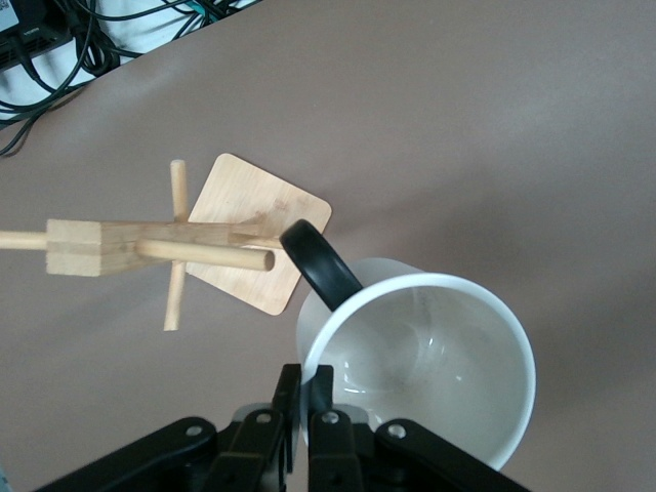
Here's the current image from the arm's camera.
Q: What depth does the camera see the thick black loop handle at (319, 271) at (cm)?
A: 15.7 centimetres from the camera.
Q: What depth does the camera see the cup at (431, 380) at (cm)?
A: 21.7 centimetres from the camera.
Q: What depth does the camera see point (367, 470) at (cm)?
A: 10.8 centimetres from the camera.
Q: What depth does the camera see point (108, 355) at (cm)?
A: 53.0 centimetres from the camera.
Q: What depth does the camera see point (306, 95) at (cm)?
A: 49.9 centimetres from the camera.
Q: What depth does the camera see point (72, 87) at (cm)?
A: 50.4 centimetres from the camera.
